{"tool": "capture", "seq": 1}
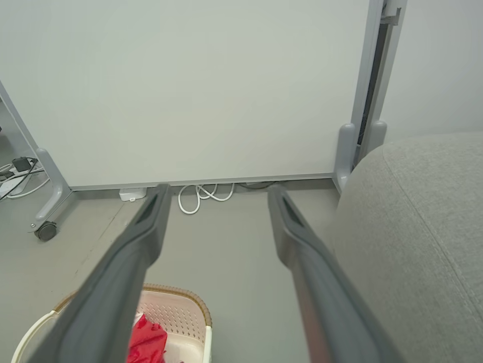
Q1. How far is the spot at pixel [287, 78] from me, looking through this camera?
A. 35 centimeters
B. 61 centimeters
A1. B

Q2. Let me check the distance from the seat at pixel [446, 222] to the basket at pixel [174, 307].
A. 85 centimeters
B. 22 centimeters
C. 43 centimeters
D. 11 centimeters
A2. C

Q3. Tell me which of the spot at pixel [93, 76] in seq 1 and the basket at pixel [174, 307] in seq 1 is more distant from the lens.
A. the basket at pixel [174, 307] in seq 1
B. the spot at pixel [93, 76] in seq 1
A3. B

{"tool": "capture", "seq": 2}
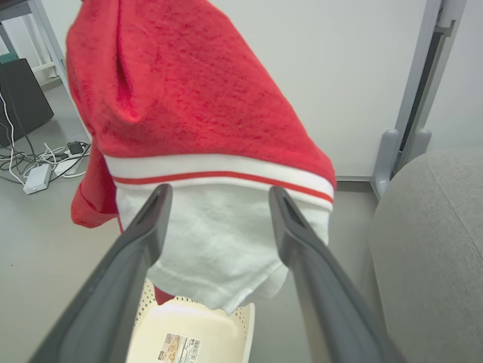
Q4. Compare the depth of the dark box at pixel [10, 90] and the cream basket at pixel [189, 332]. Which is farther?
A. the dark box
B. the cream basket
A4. A

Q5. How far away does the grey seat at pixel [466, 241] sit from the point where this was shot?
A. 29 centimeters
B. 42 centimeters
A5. A

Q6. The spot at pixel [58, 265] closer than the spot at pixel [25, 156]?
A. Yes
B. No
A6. A

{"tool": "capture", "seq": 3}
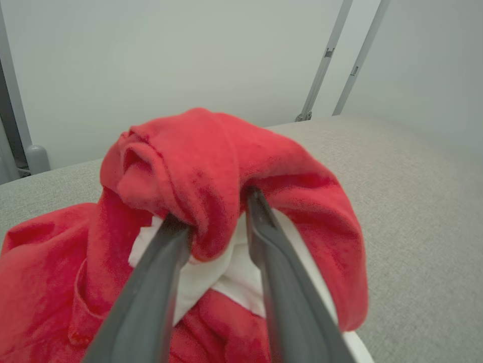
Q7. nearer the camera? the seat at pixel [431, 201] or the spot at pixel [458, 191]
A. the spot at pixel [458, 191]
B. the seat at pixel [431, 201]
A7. B

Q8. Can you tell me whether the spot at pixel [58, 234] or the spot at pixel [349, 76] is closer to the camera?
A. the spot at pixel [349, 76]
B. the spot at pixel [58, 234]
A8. B

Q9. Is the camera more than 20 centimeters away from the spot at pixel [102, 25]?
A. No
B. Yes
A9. B

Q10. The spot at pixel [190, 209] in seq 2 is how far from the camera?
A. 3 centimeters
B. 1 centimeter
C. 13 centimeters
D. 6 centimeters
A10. C

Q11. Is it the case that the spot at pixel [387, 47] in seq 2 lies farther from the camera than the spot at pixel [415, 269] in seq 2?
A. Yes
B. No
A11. A

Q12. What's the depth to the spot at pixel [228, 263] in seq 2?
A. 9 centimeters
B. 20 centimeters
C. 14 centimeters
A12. C

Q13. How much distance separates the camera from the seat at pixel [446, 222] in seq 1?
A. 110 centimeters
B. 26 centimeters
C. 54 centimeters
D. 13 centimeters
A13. B

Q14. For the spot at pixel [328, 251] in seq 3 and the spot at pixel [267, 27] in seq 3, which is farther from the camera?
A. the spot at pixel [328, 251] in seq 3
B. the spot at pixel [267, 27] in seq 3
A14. B

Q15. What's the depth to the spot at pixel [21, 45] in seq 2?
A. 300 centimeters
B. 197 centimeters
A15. B

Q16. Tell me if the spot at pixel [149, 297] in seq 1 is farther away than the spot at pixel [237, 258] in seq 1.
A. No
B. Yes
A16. A

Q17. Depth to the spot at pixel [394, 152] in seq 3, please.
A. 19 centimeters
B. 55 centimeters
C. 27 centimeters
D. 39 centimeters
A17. B

